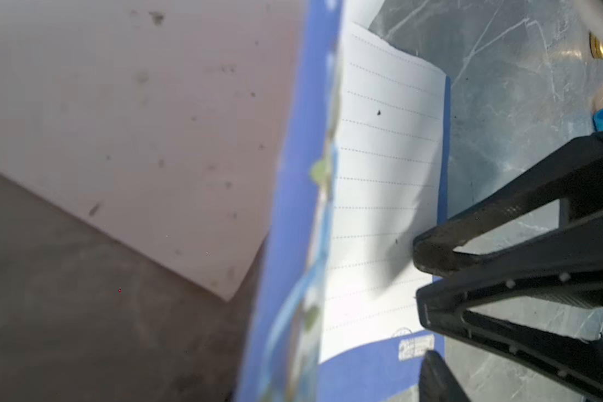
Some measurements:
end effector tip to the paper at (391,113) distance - 8.6 cm
